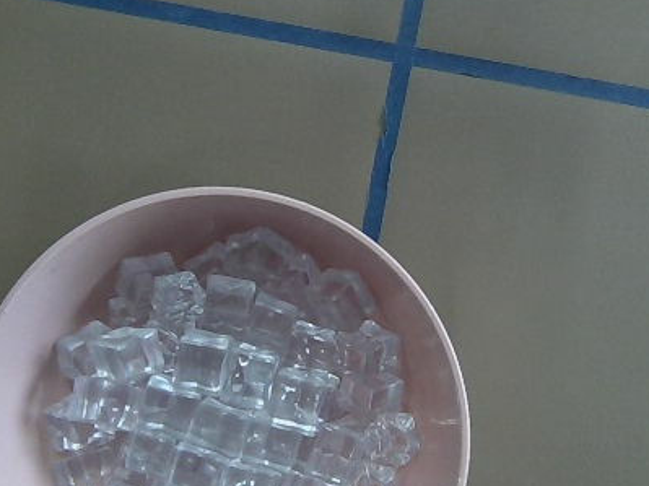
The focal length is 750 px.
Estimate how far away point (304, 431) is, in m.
0.337
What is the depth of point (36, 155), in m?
0.397
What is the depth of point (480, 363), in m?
0.397
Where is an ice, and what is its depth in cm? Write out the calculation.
Location: (205, 361)
Edges: (196, 387), (211, 333)
Span in pixels = √((211 − 196)² + (387 − 333)²) = 56 px
Real span ≈ 2.5 cm
Distance = focal length × real span / span in pixels = 750 × 2.5 / 56 = 33.5 cm
